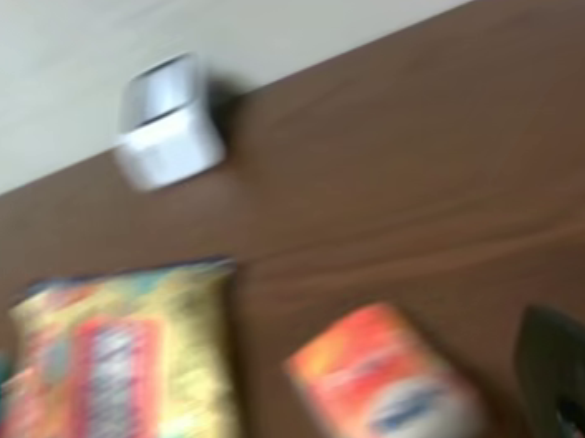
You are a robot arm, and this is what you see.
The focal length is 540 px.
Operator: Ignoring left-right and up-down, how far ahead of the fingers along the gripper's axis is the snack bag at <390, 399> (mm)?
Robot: 89 millimeters
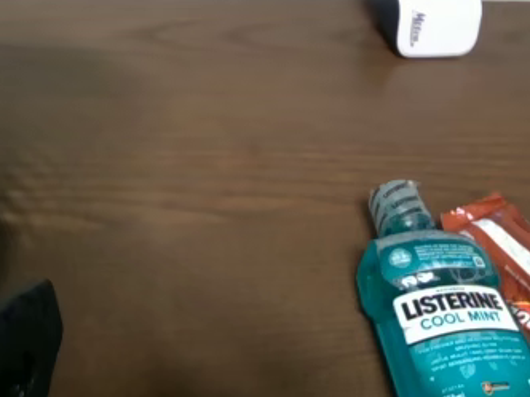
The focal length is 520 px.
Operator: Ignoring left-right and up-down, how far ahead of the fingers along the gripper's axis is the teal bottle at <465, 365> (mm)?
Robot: 77 millimeters
